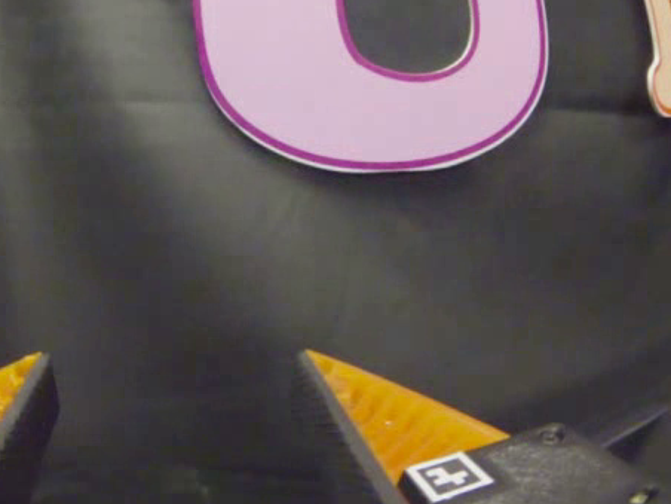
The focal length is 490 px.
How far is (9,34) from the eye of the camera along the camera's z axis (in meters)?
0.227

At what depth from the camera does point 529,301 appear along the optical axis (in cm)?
35.5

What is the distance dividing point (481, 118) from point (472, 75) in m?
0.033

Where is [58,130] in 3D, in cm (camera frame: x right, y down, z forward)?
(-16.5, -8.2, 24.9)

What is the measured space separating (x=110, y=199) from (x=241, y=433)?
0.204 metres

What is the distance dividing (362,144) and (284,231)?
0.252ft

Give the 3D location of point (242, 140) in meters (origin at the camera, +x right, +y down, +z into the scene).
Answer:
(-0.054, -0.075, 0.277)

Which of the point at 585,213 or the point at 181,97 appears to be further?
the point at 585,213

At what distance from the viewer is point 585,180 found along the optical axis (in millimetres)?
347

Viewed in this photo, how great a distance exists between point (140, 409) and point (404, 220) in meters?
0.224

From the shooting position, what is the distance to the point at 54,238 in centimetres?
26.2

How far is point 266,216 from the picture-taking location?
0.289m

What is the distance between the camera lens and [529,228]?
1.113ft

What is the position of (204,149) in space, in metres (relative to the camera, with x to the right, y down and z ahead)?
(-0.076, -0.069, 0.273)

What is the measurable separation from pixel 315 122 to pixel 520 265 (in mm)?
191

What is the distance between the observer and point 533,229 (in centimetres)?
34.1

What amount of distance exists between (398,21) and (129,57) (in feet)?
0.573

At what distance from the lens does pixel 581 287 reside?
0.369 m

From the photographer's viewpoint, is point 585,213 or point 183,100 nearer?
point 183,100

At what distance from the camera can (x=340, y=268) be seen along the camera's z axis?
30.8 centimetres
